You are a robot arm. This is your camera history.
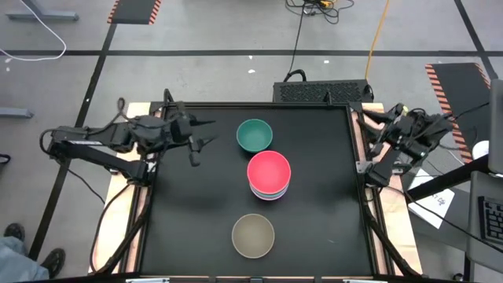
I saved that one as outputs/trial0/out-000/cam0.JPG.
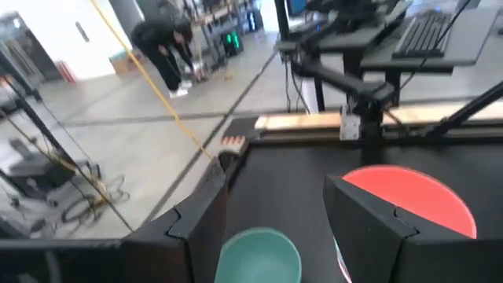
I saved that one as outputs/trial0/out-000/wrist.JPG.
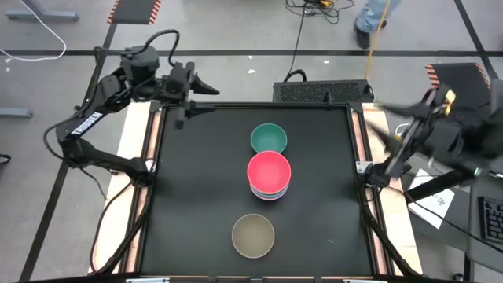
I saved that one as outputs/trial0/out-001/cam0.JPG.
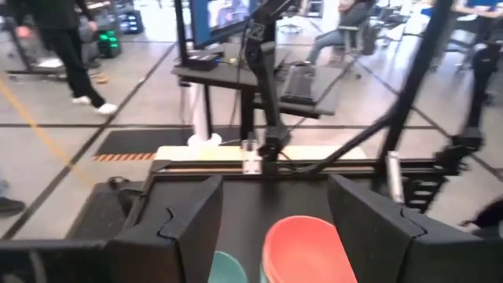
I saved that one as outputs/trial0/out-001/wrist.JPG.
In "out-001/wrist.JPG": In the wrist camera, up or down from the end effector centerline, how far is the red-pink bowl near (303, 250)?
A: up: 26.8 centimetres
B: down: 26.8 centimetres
B
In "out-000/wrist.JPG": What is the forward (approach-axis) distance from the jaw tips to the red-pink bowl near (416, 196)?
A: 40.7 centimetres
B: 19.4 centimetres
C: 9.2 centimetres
B
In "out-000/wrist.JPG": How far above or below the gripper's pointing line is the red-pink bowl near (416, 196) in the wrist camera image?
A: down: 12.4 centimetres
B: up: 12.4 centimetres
A
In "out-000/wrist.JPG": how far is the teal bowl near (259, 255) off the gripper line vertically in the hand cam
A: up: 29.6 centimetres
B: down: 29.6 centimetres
B
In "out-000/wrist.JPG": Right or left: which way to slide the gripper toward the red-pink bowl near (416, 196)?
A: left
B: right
B
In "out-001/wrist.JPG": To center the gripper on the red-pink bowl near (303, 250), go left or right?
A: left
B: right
B
